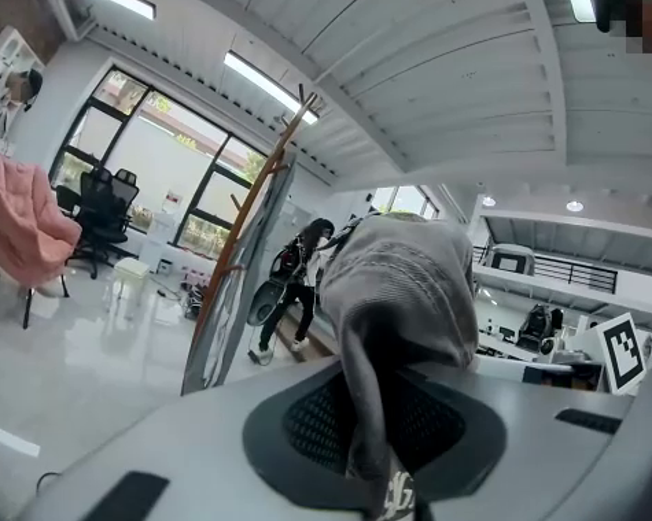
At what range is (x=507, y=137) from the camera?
1385 millimetres

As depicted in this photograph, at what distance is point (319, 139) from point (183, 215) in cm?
263.7

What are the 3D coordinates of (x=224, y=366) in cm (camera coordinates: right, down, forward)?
(-42.6, 43.2, 78.9)

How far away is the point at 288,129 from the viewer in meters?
0.75

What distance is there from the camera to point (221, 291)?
0.75m

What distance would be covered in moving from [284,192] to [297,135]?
3.09 meters

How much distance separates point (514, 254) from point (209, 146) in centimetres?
447.3

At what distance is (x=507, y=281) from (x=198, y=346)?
5.792 feet

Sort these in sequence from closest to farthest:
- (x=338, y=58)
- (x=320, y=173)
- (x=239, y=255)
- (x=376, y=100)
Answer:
(x=239, y=255)
(x=338, y=58)
(x=376, y=100)
(x=320, y=173)

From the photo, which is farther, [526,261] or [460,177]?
[460,177]

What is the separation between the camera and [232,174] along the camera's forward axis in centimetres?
359.6

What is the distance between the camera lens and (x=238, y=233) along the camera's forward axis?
29.86 inches

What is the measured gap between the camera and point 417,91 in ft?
4.88

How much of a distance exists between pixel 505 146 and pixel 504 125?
294 mm

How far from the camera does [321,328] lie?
3.21 meters

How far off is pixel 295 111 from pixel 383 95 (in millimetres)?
998

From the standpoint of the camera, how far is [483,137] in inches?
61.91

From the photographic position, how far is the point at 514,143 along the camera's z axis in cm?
138.6

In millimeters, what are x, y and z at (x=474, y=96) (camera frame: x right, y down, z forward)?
(1243, -1468, 1217)

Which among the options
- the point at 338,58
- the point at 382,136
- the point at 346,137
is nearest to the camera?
the point at 338,58

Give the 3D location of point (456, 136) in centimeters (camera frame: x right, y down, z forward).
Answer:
(139.5, -139.3, 177.3)

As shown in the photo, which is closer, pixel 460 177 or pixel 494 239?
pixel 494 239

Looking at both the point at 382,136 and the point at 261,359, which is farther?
the point at 382,136
